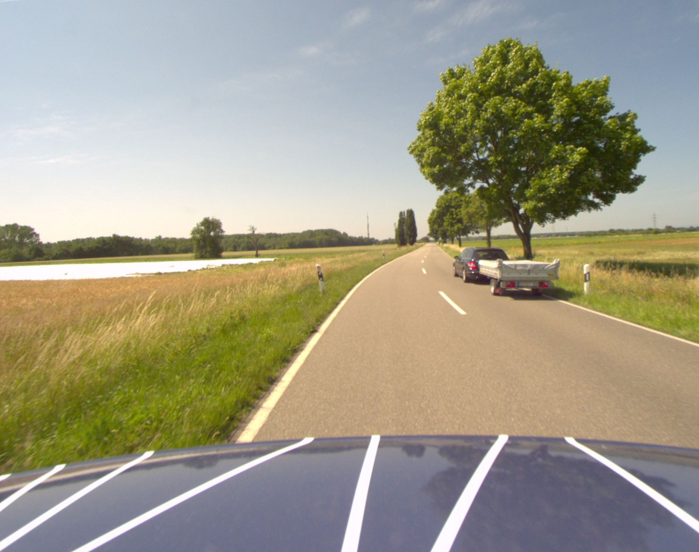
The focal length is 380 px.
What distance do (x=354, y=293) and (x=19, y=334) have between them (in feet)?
28.5

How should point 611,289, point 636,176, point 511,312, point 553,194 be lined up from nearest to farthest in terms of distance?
point 511,312
point 611,289
point 553,194
point 636,176

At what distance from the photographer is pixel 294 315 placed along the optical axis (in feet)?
27.3

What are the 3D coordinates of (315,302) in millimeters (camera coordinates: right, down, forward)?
(-826, 696, 10166)

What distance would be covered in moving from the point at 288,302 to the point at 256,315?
1.96m

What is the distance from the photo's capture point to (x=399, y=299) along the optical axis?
11.4 meters

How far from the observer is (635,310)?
8.38 meters

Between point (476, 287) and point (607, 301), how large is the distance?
4294 mm

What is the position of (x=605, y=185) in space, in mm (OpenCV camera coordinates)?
(12208, -4291, 16795)

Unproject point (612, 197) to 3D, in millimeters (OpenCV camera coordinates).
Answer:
(14237, -4197, 19084)

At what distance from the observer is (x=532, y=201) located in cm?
1759

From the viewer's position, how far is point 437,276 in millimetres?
18833

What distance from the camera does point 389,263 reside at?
31431 mm

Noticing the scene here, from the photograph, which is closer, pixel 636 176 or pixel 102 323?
pixel 102 323

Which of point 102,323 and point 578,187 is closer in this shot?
point 102,323

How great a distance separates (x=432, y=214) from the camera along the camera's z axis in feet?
242

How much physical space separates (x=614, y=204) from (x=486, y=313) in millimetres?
14554

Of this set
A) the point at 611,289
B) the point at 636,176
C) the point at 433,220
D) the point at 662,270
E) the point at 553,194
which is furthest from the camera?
the point at 433,220

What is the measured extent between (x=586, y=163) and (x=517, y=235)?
6.21m

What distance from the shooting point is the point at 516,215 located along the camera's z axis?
21.3 m

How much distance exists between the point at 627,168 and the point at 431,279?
1075 cm

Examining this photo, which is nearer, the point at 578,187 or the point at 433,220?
the point at 578,187

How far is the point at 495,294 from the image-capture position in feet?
39.2
